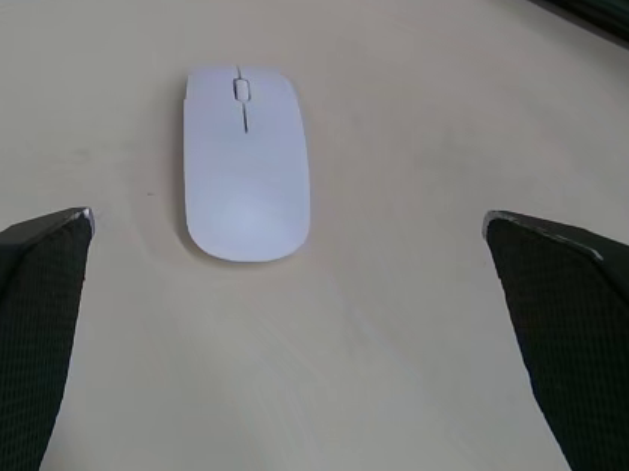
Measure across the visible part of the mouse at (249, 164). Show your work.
Actual size ≈ 5.6 cm
Edge pixels: (184, 164), (307, 164)
Size in pixels = 307 − 184 = 123 px
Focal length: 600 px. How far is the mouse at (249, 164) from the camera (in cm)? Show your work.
Distance from the camera = focal length × actual size ÷ size in pixels = 600 × 5.6 ÷ 123 = 27.3 cm
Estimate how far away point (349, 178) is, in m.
0.286
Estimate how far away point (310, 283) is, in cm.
25.1
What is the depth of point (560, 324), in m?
0.080
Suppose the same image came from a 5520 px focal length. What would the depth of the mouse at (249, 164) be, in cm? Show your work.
Distance from the camera = focal length × actual size ÷ size in pixels = 5520 × 5.6 ÷ 123 = 251.3 cm
